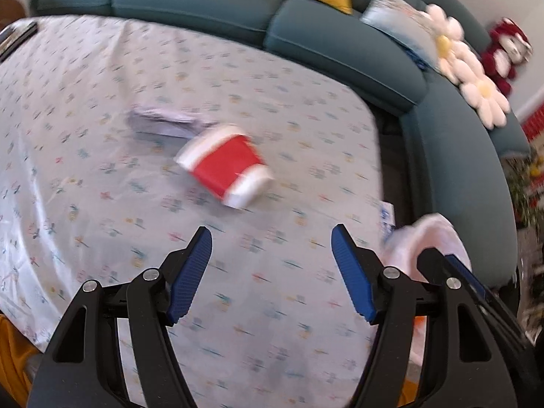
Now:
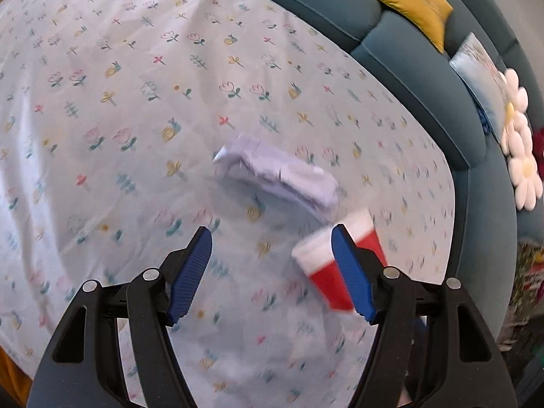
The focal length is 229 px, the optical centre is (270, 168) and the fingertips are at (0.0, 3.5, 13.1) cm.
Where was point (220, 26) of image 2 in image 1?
[130, 54]
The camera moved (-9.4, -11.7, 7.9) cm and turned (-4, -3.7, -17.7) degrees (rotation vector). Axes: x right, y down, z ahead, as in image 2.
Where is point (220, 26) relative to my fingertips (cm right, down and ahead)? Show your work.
Same point in image 1: (130, 54)
Lens distortion: too large to triangulate
Estimated depth ≈ 23.6 cm
Right of the camera ≈ -6.0 cm
Down from the camera ≈ -17.3 cm
From the fingertips = (right, down, depth) - fingertips = (-6.0, -17.3, 23.6) - (0.0, 3.5, 13.1) = (-6.0, -20.8, 10.5) cm
Would the fingertips close on that exact spot? no
